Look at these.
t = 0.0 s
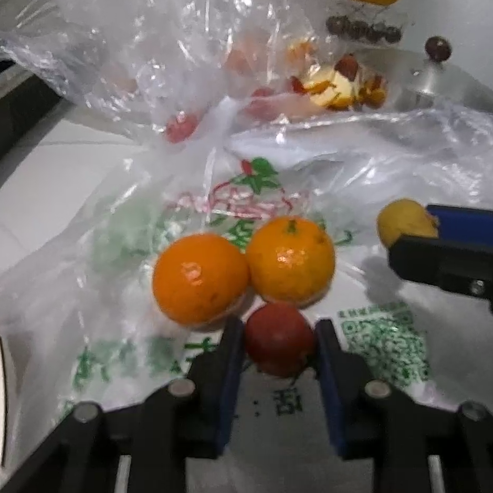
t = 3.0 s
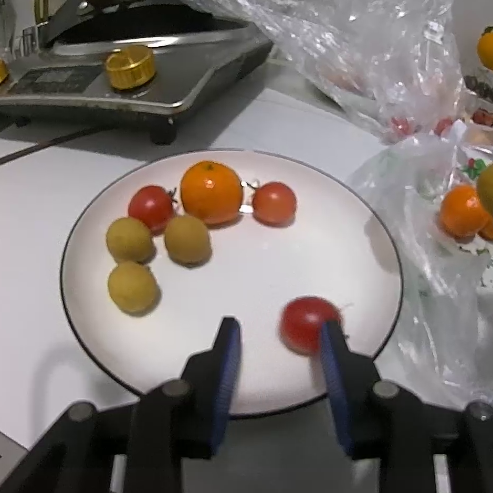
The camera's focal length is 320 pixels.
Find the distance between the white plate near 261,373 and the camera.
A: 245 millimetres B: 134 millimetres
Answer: B
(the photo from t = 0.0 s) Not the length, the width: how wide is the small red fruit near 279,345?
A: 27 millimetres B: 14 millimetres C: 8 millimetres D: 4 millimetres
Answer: A
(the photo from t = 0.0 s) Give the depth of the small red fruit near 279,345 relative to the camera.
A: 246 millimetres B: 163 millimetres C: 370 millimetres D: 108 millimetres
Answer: D
